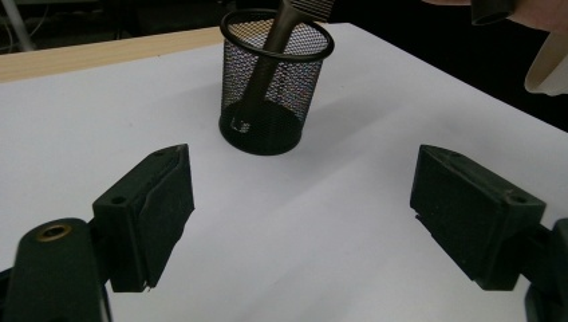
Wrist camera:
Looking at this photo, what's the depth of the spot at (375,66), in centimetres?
Roughly 45 cm.
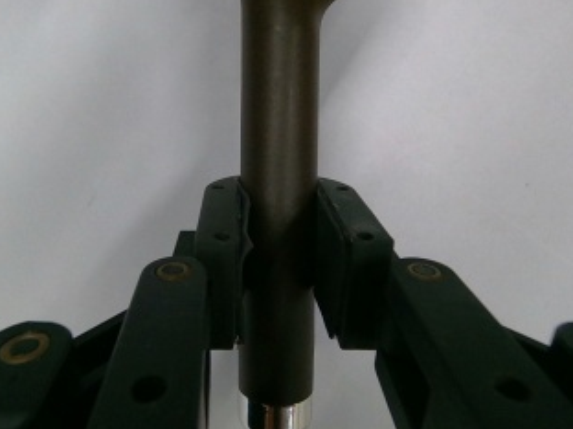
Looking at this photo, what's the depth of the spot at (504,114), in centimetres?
Roughly 14 cm.
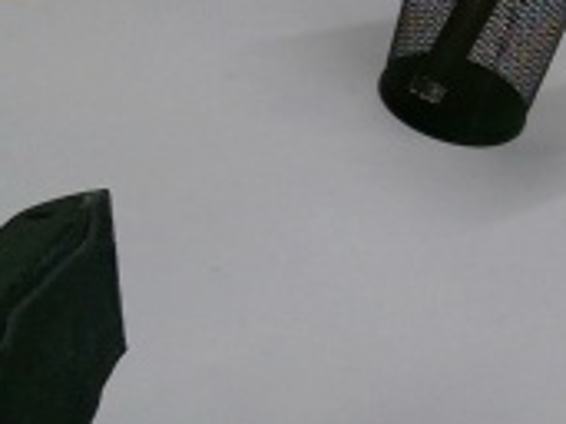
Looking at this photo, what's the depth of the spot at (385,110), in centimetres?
Roughly 38 cm.
